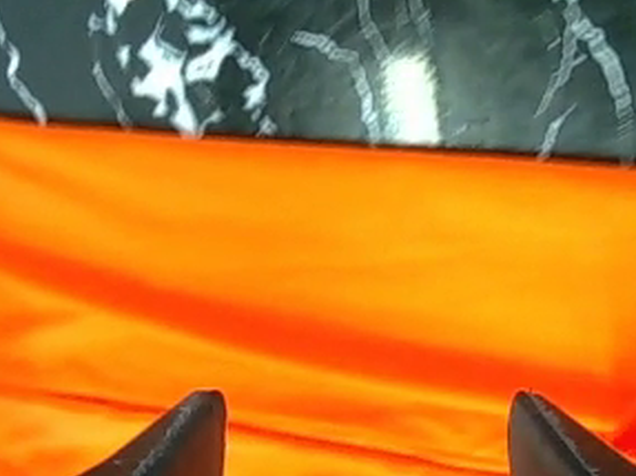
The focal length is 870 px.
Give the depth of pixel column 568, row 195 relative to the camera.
approx. 26.3 centimeters
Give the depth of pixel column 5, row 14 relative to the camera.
approx. 32.5 centimeters
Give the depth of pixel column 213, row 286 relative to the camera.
approx. 32.6 centimeters
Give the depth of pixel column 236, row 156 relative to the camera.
approx. 30.5 centimeters
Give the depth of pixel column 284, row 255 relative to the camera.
approx. 31.0 centimeters
